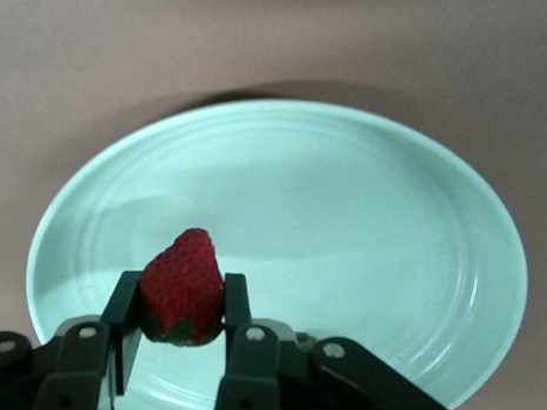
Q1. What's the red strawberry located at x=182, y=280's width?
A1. My estimate is 1.0 in.

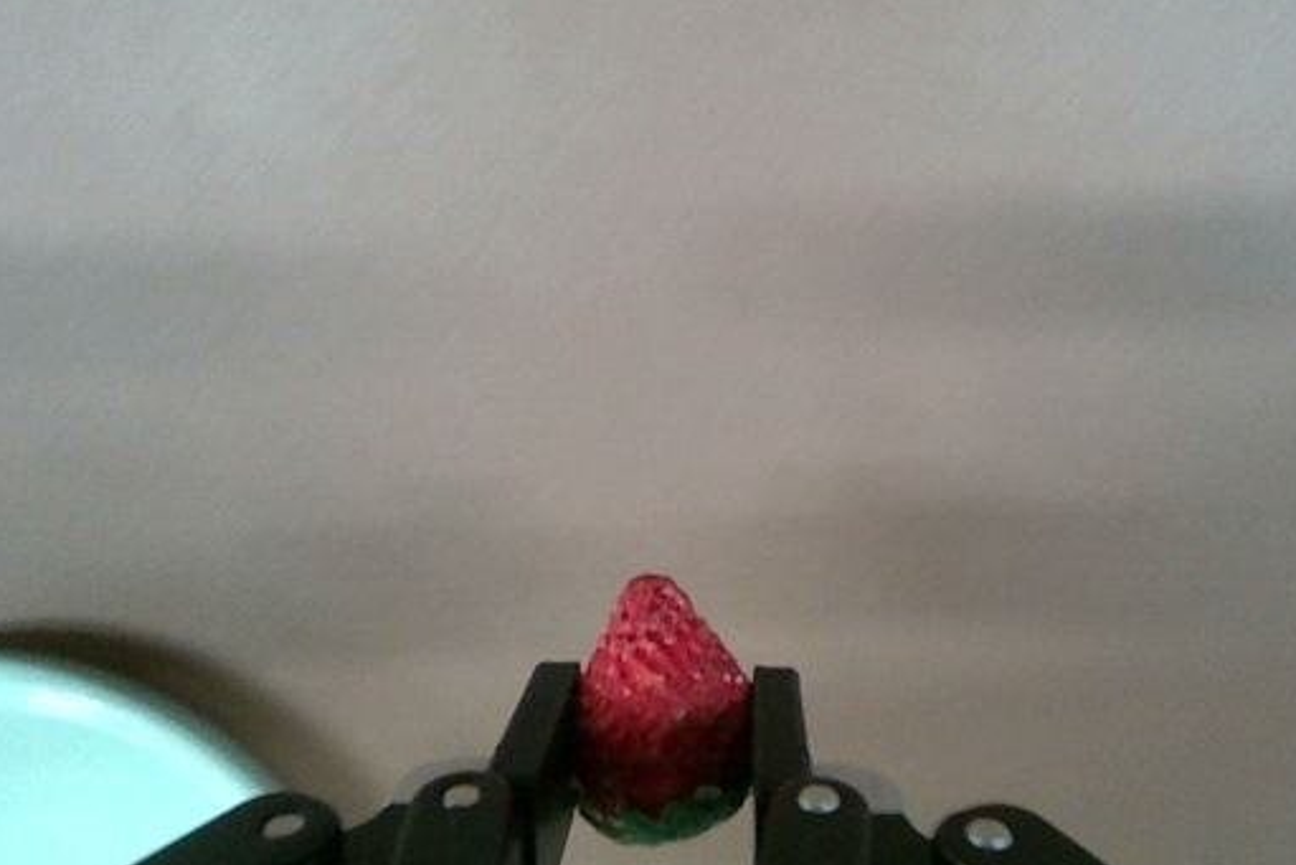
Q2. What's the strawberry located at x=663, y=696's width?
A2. My estimate is 1.0 in.

